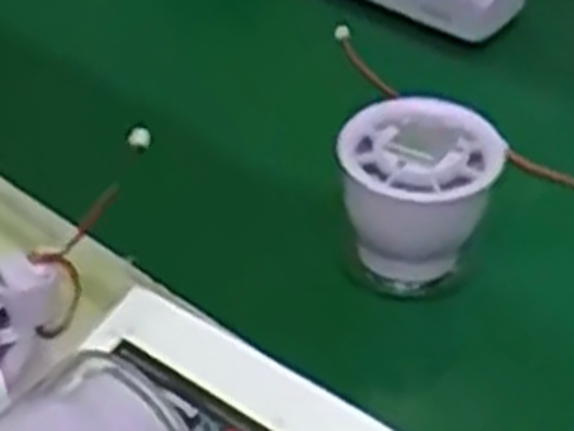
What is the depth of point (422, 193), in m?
0.44
